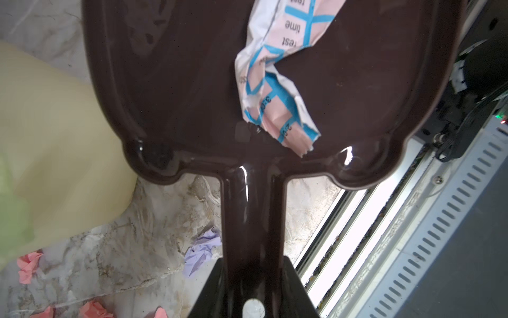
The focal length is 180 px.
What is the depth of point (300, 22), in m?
0.077
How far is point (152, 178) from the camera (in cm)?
8.1
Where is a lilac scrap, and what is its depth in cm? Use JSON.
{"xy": [198, 254], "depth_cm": 27.2}
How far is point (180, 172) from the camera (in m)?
0.082
